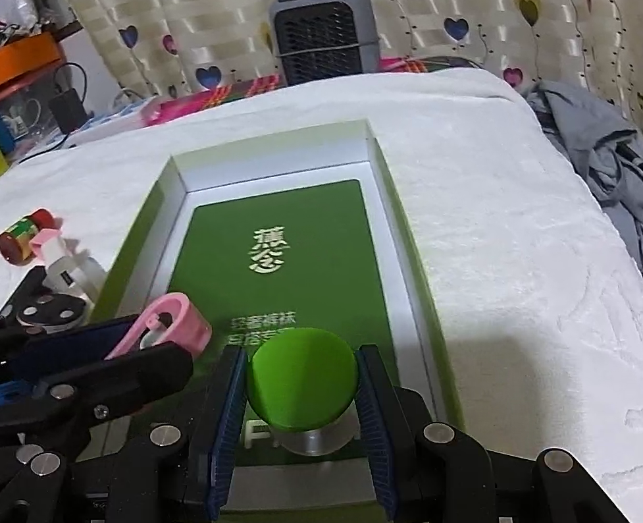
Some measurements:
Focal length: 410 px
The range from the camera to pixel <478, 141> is 28.4 cm.
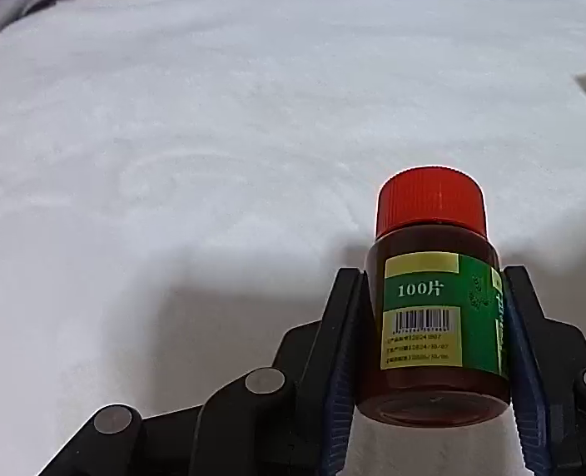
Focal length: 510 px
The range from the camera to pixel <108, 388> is 18.0 cm.
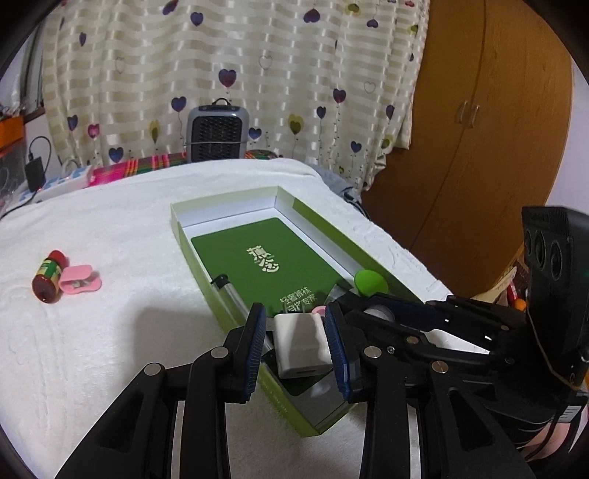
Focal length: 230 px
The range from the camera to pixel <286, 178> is 38.9 cm.
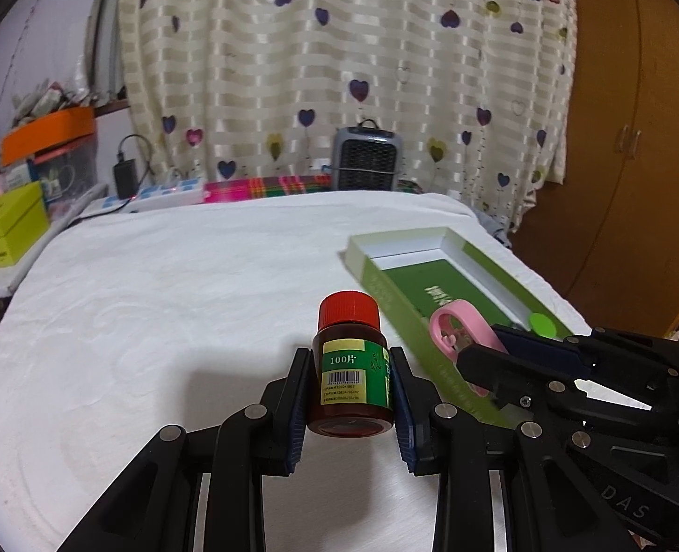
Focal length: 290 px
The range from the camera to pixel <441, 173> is 81.3 cm.
